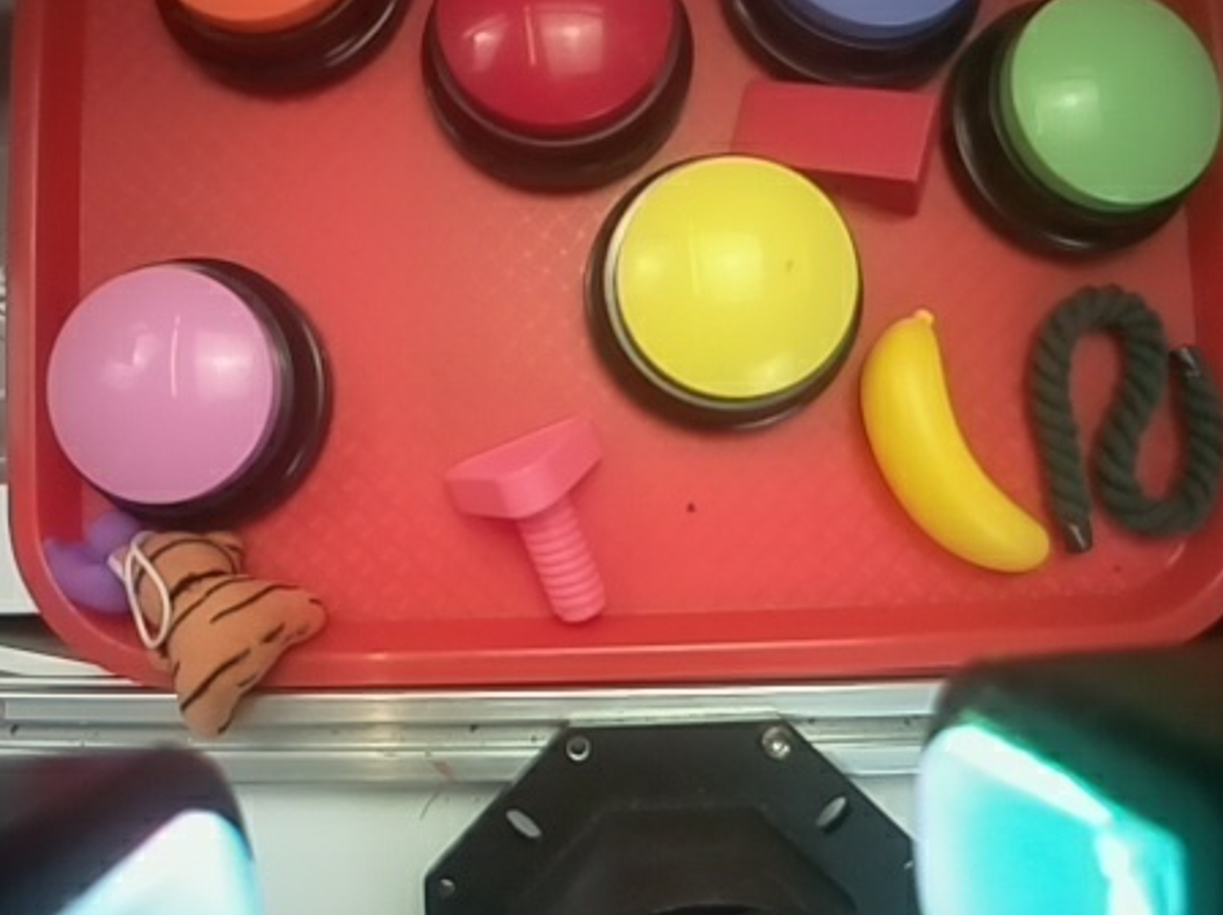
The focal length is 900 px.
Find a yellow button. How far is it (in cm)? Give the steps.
Location: (731, 287)
Endpoints: (589, 290), (859, 290)
Size in the image = 859 - 589 = 270 px
Physical size ≈ 7.9 cm
Depth = focal length × physical size / size in the image = 900 × 7.9 / 270 = 26.3 cm
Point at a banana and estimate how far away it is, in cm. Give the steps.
Location: (951, 445)
Endpoints: (878, 341), (1002, 574)
Size in the image = √((1002 - 878)² + (574 - 341)²) = 264 px
Physical size ≈ 8.4 cm
Depth = focal length × physical size / size in the image = 900 × 8.4 / 264 = 28.6 cm
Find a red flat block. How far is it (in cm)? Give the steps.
Location: (840, 142)
Endpoints: (738, 109), (930, 153)
Size in the image = √((930 - 738)² + (153 - 109)²) = 197 px
Physical size ≈ 6.2 cm
Depth = focal length × physical size / size in the image = 900 × 6.2 / 197 = 28.3 cm
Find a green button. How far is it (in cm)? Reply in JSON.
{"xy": [1107, 99], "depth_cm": 26.1}
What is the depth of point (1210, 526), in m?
0.290
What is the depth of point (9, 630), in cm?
29.8
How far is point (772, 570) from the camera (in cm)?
29.6
